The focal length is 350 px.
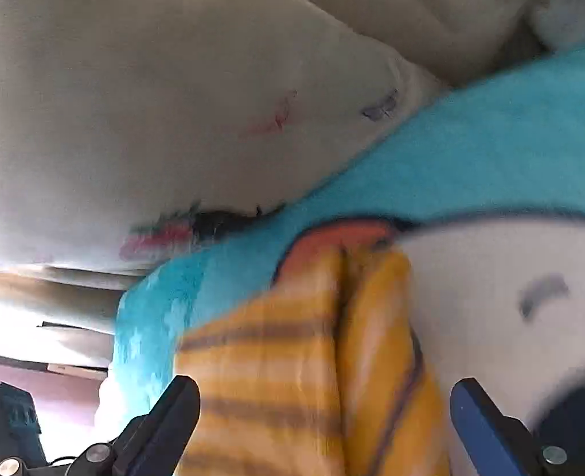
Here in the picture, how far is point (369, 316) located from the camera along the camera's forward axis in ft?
0.470

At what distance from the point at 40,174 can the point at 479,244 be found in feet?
0.773

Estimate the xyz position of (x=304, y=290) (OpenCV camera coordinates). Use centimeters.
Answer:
(0.5, 2.5, 16.6)

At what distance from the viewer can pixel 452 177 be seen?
176 mm

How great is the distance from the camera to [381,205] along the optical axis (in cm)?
20.7

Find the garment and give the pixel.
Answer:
(319,420)

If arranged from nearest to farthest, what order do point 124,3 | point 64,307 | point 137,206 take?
point 124,3 → point 137,206 → point 64,307

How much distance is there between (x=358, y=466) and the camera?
0.399ft

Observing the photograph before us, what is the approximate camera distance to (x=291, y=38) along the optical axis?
0.443ft

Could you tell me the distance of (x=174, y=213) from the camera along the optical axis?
0.741 ft

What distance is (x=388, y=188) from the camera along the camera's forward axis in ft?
0.678

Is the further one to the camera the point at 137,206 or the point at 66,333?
the point at 66,333

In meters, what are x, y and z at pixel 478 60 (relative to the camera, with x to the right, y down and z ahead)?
(0.112, -0.116, 0.180)

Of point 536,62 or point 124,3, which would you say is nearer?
point 124,3

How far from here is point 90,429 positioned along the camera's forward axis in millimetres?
1243

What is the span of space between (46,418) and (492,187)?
5.839 ft

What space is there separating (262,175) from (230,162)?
0.026 meters

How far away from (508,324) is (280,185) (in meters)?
0.160

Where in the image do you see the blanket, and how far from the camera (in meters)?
[531,133], 0.146 meters
